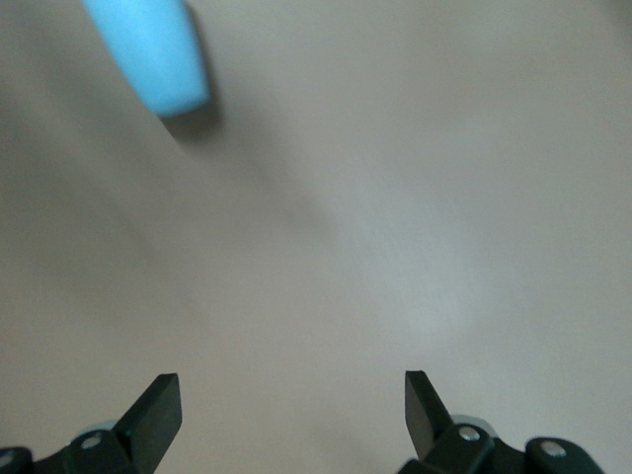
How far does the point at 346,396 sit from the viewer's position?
42.5 centimetres

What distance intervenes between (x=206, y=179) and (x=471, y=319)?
1.033 ft

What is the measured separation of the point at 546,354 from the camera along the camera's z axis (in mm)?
416

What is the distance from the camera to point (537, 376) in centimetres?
42.1

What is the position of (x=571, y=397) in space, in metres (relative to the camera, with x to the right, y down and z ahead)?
(0.284, 0.179, 0.425)

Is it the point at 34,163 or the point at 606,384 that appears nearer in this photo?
the point at 34,163

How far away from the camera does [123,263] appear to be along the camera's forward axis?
40.0cm

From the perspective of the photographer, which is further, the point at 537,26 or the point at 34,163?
the point at 34,163

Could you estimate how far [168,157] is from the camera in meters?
0.382

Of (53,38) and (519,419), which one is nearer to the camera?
(53,38)

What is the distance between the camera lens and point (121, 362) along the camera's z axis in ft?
1.375

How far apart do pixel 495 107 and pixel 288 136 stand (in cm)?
20.5

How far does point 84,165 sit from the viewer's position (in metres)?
0.383

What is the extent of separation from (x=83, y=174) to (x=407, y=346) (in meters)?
0.383

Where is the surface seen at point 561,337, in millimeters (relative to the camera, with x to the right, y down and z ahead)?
(265, 108, 413)

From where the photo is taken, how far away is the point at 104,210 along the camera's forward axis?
391mm

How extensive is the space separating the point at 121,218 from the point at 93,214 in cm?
3.0

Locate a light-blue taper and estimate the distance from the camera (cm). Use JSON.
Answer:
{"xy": [148, 55], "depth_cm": 30.3}
